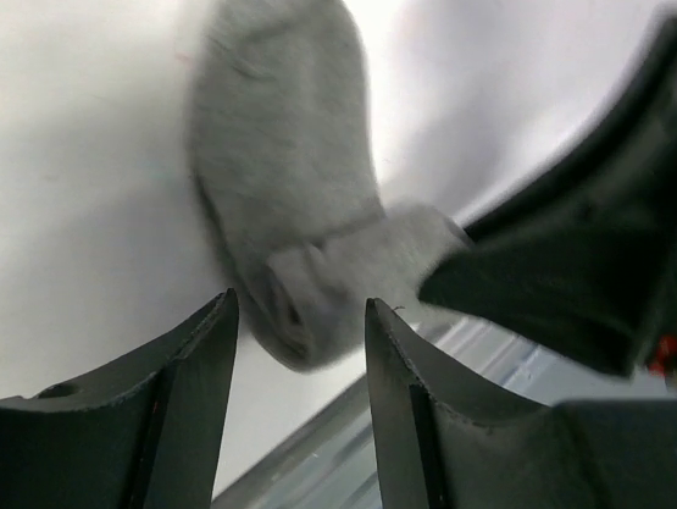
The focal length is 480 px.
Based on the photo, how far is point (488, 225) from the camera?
0.613 ft

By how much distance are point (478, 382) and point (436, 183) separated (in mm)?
169

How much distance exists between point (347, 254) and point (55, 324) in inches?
3.88

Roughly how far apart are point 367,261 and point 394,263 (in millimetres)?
12

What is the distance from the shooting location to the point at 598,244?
0.484 feet

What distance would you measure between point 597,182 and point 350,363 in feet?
0.430

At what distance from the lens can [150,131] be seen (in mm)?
150

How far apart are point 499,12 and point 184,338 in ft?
0.771

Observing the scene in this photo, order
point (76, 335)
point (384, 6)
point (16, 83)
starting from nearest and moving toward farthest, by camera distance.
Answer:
1. point (16, 83)
2. point (76, 335)
3. point (384, 6)

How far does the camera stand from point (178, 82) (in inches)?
6.01

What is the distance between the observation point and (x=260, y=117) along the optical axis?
0.559 feet

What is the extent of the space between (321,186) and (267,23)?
0.202ft

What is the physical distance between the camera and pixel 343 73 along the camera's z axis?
18.7 centimetres

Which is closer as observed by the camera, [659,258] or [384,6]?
[659,258]

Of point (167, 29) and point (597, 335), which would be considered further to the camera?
point (597, 335)

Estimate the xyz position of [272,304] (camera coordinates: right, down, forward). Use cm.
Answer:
(-2.4, 1.8, 17.5)

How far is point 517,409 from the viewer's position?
0.210 ft

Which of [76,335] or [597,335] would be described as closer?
[76,335]

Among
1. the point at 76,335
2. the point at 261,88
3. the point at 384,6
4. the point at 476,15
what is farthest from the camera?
the point at 476,15

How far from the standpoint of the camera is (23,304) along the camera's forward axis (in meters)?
0.136

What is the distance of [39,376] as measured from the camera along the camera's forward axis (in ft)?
0.468

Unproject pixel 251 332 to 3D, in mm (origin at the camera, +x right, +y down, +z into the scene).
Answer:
(-34, 31, 186)

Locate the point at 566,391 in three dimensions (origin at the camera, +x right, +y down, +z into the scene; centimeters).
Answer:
(17.6, 10.5, 37.4)
